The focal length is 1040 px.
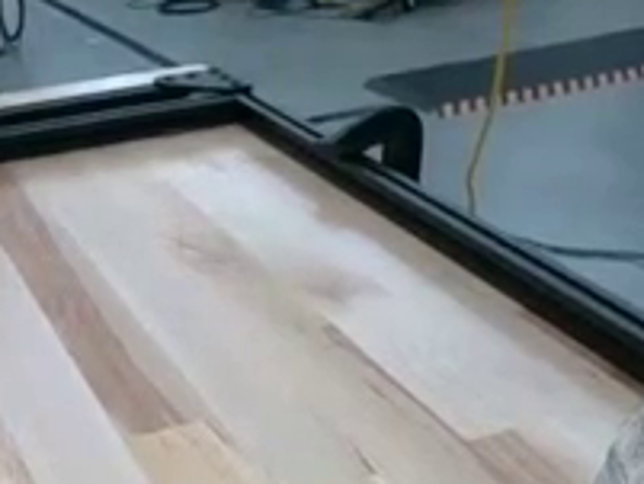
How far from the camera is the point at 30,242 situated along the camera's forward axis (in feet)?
2.048

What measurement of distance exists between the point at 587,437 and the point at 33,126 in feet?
1.574

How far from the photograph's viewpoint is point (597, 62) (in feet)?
14.024

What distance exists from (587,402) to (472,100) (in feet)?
11.163

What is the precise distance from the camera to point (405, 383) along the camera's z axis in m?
0.491

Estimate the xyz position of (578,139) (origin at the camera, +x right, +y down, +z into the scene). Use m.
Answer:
(0.748, -0.296, 3.520)

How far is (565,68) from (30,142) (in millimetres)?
3634

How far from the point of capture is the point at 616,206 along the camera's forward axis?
3.040 m

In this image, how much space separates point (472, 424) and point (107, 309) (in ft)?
0.652

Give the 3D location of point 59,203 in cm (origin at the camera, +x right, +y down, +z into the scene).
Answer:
(-17.3, -2.7, 68.1)

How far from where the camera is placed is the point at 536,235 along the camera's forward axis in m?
2.855

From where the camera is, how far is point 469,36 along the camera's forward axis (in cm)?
463.8

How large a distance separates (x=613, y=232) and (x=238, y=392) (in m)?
2.519

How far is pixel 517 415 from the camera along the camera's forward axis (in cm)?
47.0

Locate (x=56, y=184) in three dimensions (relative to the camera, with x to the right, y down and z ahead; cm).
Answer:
(-18.5, -4.2, 71.8)

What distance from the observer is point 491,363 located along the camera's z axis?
1.673ft

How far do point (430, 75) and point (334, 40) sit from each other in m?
0.666

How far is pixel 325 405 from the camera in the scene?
1.542 feet
